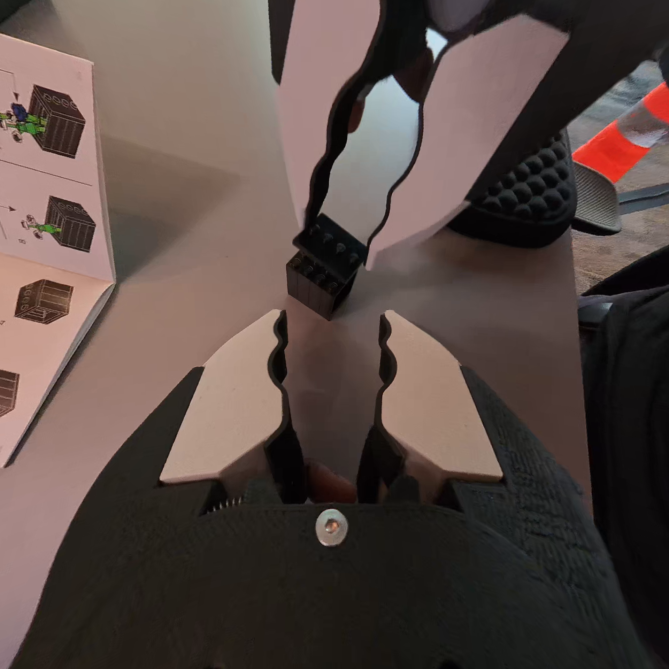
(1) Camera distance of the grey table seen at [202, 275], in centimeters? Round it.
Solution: The camera is separated from the grey table seen at [202, 275] by 18 cm.
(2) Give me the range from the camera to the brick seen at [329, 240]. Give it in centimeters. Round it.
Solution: The z-distance from the camera to the brick seen at [329, 240] is 14 cm.
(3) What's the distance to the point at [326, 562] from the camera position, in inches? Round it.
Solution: The point at [326, 562] is at a depth of 2 in.
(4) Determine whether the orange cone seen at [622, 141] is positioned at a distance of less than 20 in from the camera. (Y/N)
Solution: N.
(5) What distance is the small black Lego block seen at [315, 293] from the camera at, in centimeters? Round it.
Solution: Relative to the camera, the small black Lego block seen at [315, 293] sits at a depth of 16 cm.
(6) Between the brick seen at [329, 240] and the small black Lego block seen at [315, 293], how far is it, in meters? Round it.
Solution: The Euclidean distance from the small black Lego block seen at [315, 293] to the brick seen at [329, 240] measures 0.03 m.
